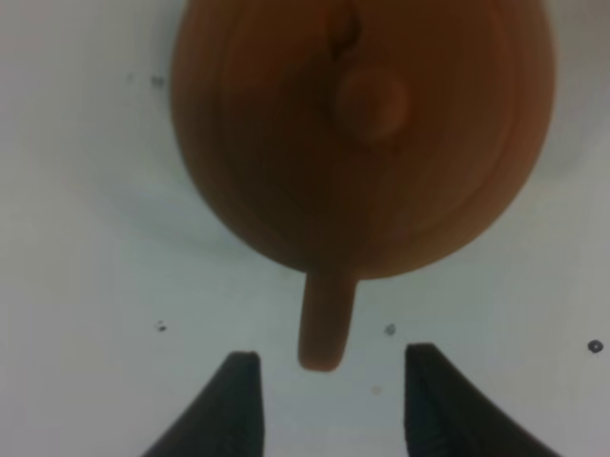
1. Check if the spot at pixel (552, 441) is closer to camera than the spot at pixel (560, 50).
A. No B. Yes
A. No
2. Compute the depth of the spot at pixel (550, 211) in camera coordinates.
A. 85 millimeters B. 407 millimeters C. 186 millimeters D. 39 millimeters
C. 186 millimeters
3. Find the depth of the spot at pixel (77, 202).
A. 70 millimeters B. 321 millimeters C. 117 millimeters D. 194 millimeters
D. 194 millimeters
4. How far away does the spot at pixel (97, 387) sit from the point where this was shot?
A. 306 millimeters B. 211 millimeters C. 443 millimeters
B. 211 millimeters
